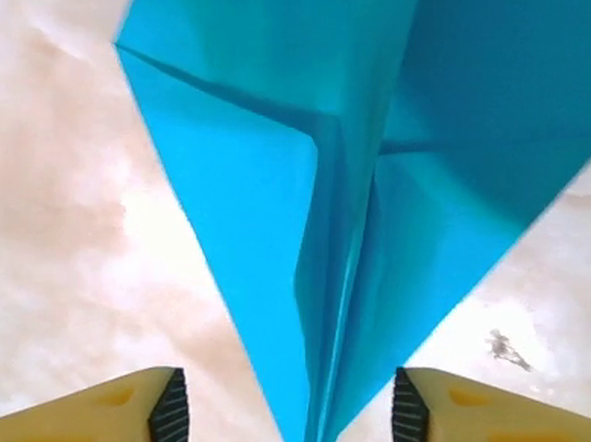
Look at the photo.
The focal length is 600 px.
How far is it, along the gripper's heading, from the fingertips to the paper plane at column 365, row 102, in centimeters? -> approx. 7 centimeters
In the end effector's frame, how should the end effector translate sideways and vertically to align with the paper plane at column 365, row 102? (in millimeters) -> right: 18 millimeters, up: 25 millimeters
